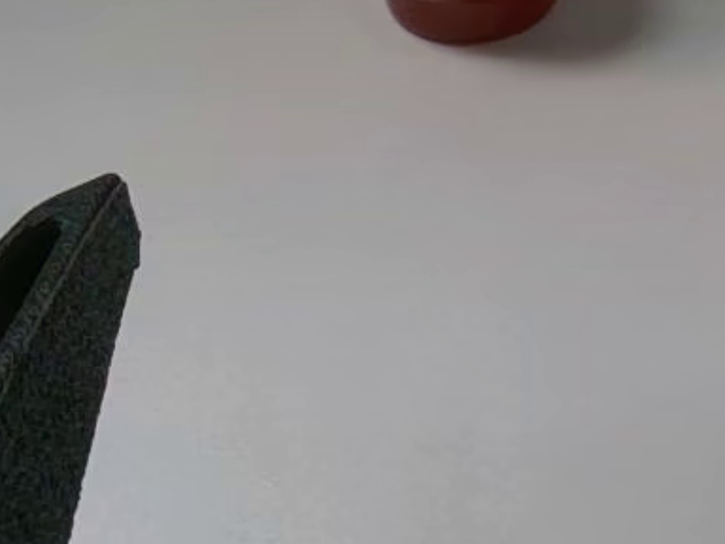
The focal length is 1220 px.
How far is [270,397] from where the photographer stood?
36.5 centimetres

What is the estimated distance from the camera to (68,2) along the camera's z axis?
20.40 inches

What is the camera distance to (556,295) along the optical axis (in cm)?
37.8

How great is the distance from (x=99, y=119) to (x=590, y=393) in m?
0.217

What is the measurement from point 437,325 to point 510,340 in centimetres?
2.4

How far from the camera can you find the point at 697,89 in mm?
439

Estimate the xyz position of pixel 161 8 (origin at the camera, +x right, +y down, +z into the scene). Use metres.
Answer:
(-0.080, -0.108, 0.510)

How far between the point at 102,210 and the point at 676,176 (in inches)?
12.62

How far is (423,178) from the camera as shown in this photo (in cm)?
42.2

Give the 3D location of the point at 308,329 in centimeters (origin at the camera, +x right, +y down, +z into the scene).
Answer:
(-1.5, 1.8, 38.2)

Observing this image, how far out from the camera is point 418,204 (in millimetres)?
414

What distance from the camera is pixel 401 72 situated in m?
0.464

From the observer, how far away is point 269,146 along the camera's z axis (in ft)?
1.451

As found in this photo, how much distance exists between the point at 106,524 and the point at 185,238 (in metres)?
0.108

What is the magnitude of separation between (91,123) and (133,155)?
0.028m

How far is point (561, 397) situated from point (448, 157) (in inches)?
4.43

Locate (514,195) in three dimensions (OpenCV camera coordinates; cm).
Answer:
(5.3, -2.6, 41.1)

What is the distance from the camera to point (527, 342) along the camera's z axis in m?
0.367
